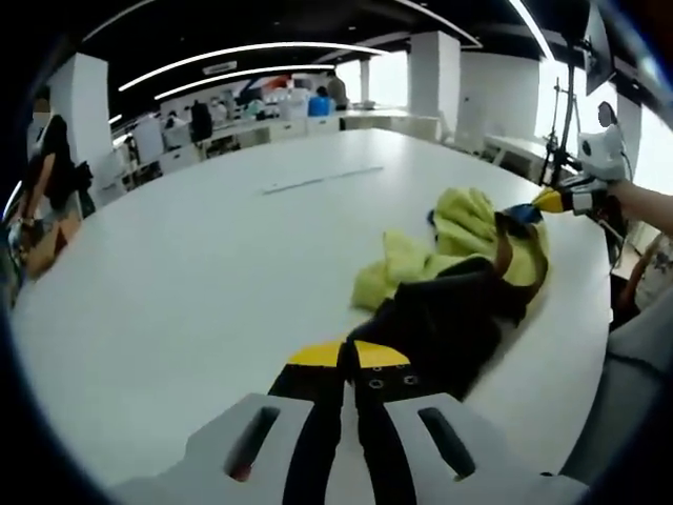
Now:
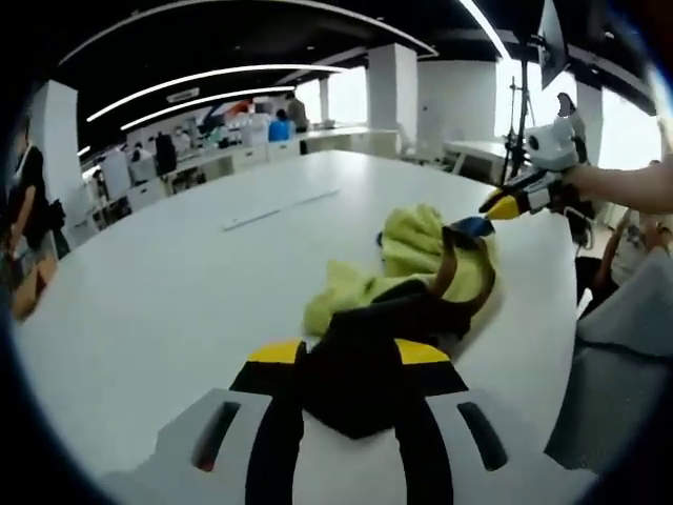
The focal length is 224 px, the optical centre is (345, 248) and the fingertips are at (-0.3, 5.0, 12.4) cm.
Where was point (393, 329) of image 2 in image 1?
[459, 307]
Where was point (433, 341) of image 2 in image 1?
[493, 325]
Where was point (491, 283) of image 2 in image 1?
[544, 271]
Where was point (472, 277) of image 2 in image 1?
[526, 264]
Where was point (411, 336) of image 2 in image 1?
[475, 317]
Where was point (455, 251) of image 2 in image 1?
[508, 238]
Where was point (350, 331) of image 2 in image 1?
[414, 306]
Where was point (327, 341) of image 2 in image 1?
[384, 316]
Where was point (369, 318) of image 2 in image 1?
[434, 292]
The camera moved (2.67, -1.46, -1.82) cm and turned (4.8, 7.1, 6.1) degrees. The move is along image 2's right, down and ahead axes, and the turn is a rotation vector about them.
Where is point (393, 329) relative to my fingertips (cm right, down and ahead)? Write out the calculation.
Match in image 1: (459, 307)
Lens distortion: too large to triangulate
Estimated depth ≈ 14.9 cm
Right of the camera ≈ 3.4 cm
Down from the camera ≈ 5.8 cm
Offset = (right, down, depth) − fingertips = (3.4, 5.8, 14.9) − (-0.3, 5.0, 12.4) = (3.7, 0.8, 2.5) cm
Between the fingers? no
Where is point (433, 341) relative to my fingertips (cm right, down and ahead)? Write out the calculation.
Match in image 1: (493, 325)
Lens distortion: too large to triangulate
Estimated depth ≈ 16.3 cm
Right of the camera ≈ 7.2 cm
Down from the camera ≈ 7.6 cm
Offset = (right, down, depth) − fingertips = (7.2, 7.6, 16.3) − (-0.3, 5.0, 12.4) = (7.5, 2.6, 3.9) cm
Between the fingers? no
